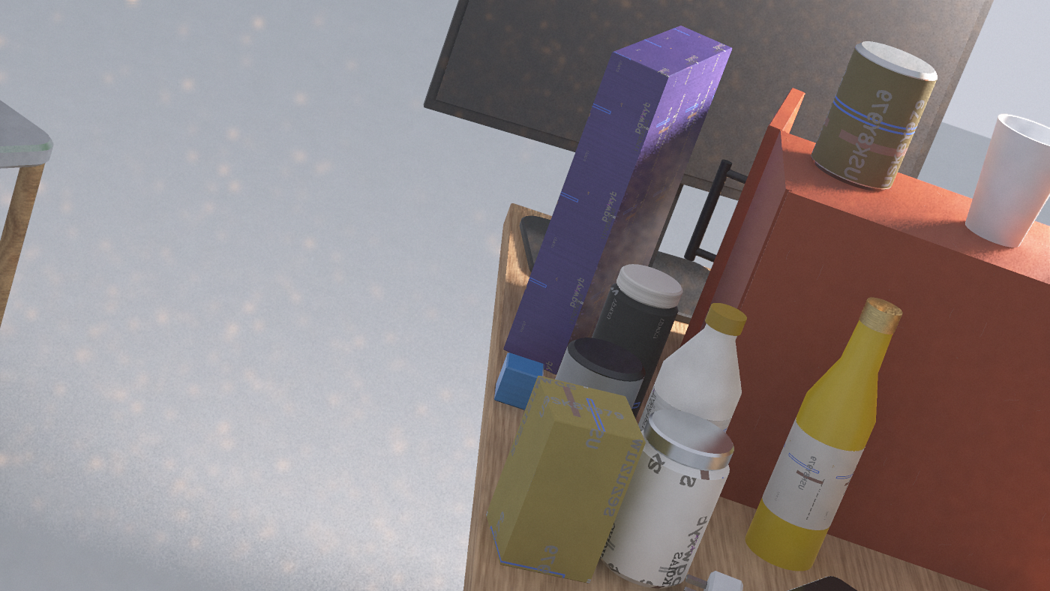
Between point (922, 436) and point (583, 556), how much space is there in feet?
1.183

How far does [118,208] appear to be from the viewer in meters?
3.784

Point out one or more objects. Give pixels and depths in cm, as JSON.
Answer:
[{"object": "box", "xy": [564, 479], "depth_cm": 161.2}]

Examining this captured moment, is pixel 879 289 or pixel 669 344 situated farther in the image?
pixel 669 344

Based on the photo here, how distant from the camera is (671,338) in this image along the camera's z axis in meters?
2.181

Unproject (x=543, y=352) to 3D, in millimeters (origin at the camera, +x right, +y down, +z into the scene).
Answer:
(17, 52, 1997)

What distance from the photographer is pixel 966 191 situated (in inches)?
229.18

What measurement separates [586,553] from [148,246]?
216.5cm

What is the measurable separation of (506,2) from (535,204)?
7.822 ft

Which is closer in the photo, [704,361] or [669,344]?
[704,361]

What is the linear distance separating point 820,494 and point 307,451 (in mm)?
1533

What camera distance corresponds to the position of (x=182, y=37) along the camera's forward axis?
15.659 ft

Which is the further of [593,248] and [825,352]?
[593,248]

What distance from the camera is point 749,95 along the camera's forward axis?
222.5 centimetres

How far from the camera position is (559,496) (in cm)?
161.7

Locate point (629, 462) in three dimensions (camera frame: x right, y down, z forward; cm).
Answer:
(7.7, 12.3, 161.5)

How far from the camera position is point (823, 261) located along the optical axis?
5.894 ft

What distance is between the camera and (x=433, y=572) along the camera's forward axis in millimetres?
2992
